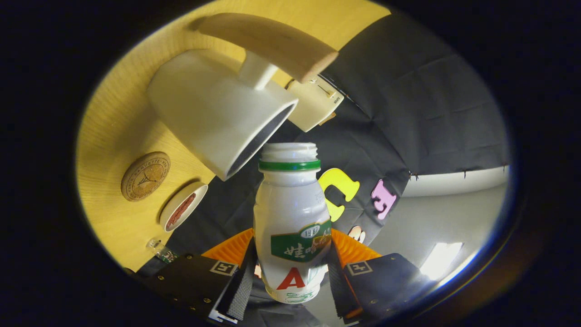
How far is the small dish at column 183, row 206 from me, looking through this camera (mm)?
273
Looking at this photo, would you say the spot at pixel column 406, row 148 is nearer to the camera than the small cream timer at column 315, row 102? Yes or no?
No
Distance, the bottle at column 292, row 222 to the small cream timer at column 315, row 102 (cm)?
44.7
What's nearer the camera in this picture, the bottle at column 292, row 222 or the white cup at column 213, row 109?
white cup
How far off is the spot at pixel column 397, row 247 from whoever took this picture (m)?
1.153
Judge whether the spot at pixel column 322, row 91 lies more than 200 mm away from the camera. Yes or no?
Yes
